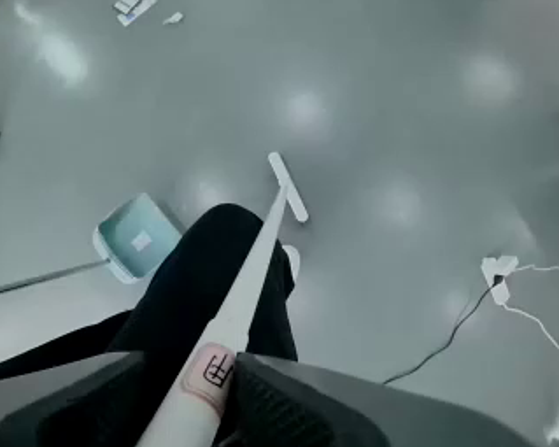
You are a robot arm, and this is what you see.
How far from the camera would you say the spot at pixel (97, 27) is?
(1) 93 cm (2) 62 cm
(1) 93 cm
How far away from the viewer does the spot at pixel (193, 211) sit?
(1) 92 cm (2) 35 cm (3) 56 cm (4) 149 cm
(1) 92 cm
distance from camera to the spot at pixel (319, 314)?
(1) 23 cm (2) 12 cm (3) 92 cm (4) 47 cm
(3) 92 cm
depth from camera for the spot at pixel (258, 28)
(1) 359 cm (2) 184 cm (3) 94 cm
(3) 94 cm
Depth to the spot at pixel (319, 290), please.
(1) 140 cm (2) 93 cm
(2) 93 cm
